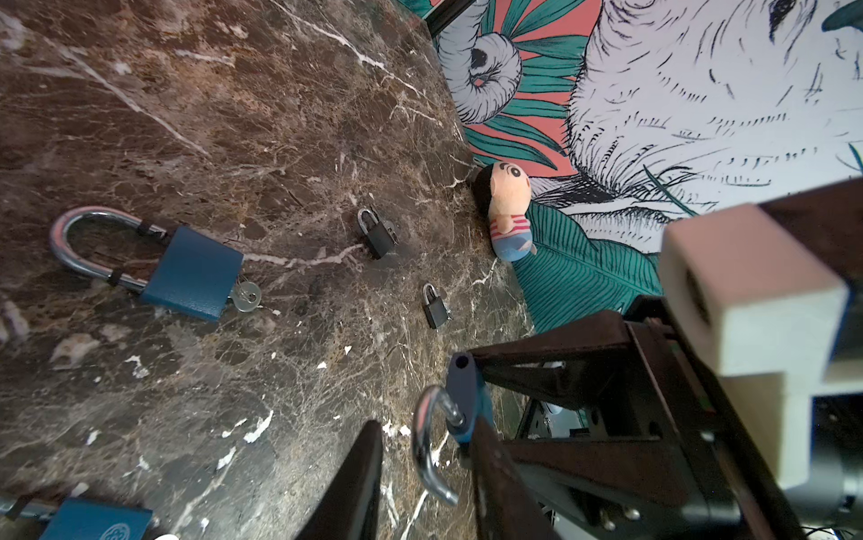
1. In a camera coordinate system whose z axis points into the scene, would the blue padlock at pixel (193,284) sit at a higher z than the small black padlock at pixel (436,310)? Answer in JSON.
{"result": "no"}
2. Splitting the picture with one vertical line so the blue padlock at pixel (193,284) and the small black padlock at pixel (436,310) land on different sides, which side gets the blue padlock at pixel (193,284): left or right? Answer in JSON.
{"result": "left"}
3. If the image is split into two equal columns numbered 0 and 1 from the left, which holds the blue padlock at pixel (193,284), column 0 or column 1? Answer in JSON.
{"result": "column 0"}
